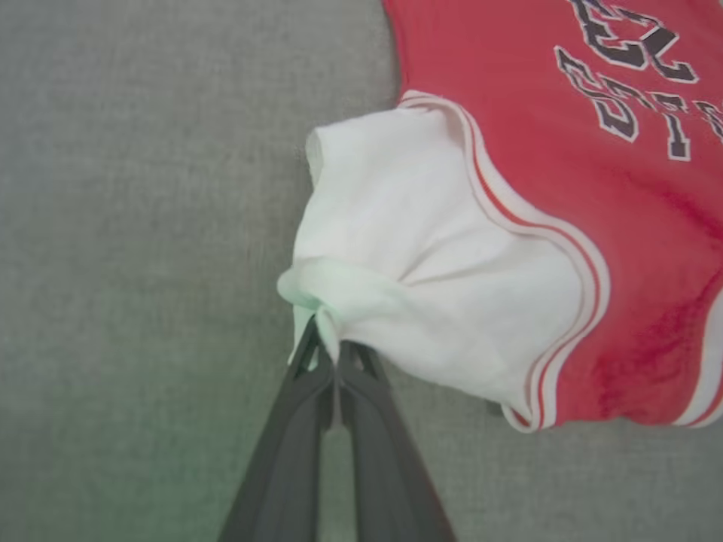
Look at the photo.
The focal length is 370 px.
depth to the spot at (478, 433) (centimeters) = 14.3
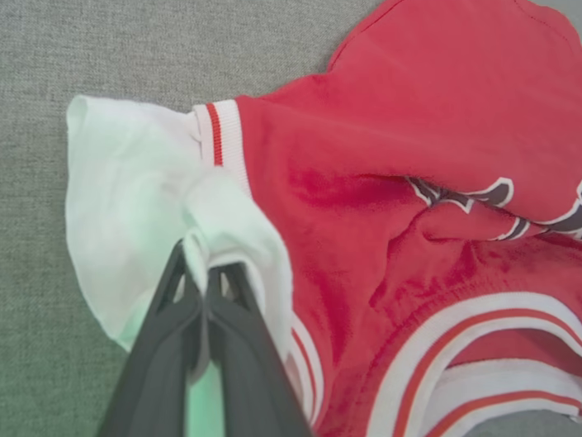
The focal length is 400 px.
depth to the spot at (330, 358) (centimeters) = 14.1
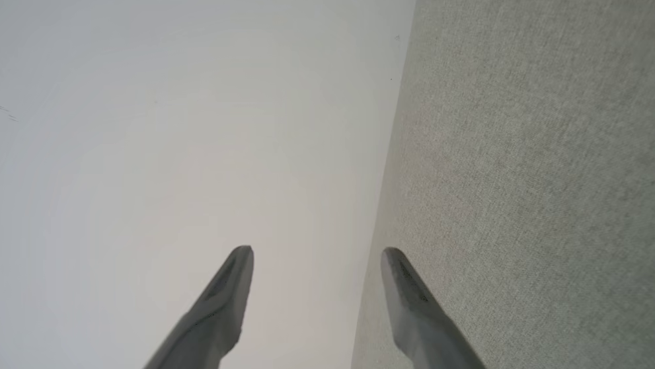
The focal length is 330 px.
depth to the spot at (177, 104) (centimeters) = 58.7
